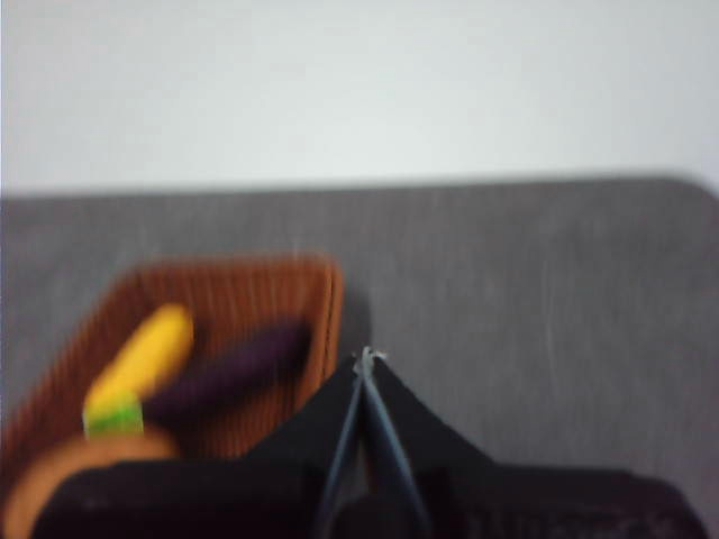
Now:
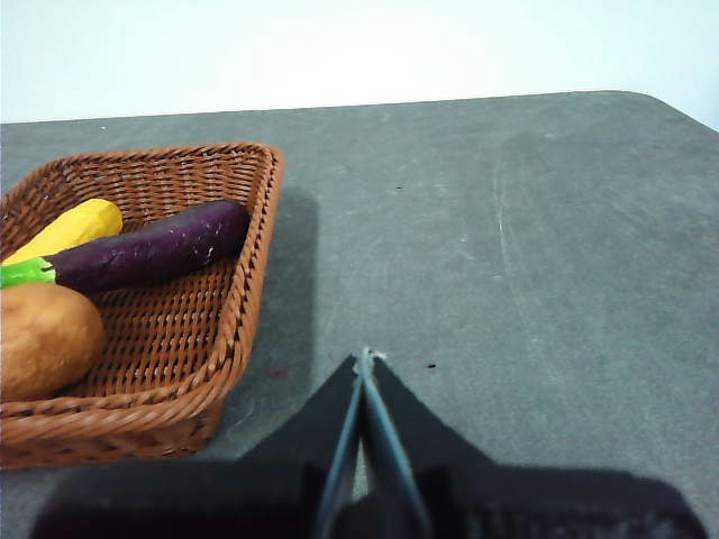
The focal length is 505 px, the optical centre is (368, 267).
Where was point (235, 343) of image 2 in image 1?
hidden
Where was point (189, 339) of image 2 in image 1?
hidden
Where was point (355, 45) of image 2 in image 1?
[411, 127]
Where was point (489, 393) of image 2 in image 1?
out of view
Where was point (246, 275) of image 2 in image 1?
hidden
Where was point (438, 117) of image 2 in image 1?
[489, 199]
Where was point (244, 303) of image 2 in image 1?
hidden
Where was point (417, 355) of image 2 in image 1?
hidden
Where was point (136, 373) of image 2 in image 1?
hidden
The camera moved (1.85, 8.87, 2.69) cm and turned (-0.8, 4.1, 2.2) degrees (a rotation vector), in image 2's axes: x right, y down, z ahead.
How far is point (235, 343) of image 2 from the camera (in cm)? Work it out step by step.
In image 1: hidden, so can't triangulate
Estimated depth ≈ 22.8 cm
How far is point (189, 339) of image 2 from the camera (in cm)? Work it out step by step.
In image 1: hidden, so can't triangulate
Estimated depth ≈ 30.6 cm
